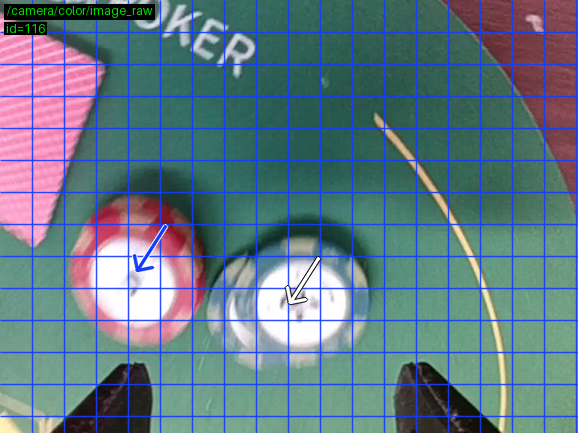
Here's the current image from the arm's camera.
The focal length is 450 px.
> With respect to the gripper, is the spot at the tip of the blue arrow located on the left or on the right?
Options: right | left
left
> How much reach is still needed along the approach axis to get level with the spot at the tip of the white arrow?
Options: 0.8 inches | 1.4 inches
1.4 inches
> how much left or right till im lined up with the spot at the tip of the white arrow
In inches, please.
Right 0.2 inches
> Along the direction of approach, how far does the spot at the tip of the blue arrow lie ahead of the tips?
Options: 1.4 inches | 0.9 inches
1.4 inches
